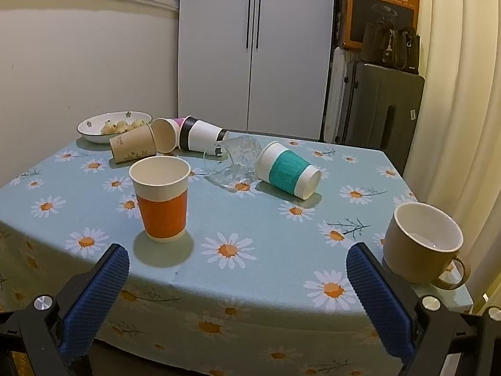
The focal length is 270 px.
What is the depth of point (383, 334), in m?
0.07
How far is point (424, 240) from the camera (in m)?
0.29
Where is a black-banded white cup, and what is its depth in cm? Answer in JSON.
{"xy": [203, 135], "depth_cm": 54.4}
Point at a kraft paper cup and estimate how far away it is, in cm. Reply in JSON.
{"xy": [131, 143], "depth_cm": 50.0}
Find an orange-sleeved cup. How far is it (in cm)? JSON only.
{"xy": [162, 203], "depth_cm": 28.9}
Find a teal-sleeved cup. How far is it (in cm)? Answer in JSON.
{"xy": [288, 170], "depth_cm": 41.5}
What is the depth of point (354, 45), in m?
1.23
